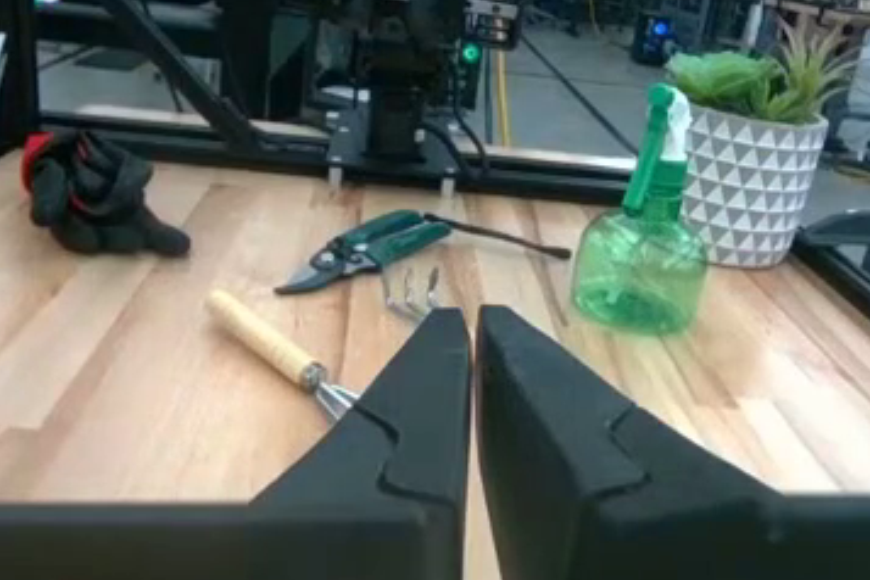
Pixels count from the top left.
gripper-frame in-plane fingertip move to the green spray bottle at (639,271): right 14 centimeters, down 16 centimeters
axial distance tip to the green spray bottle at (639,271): 36 centimeters
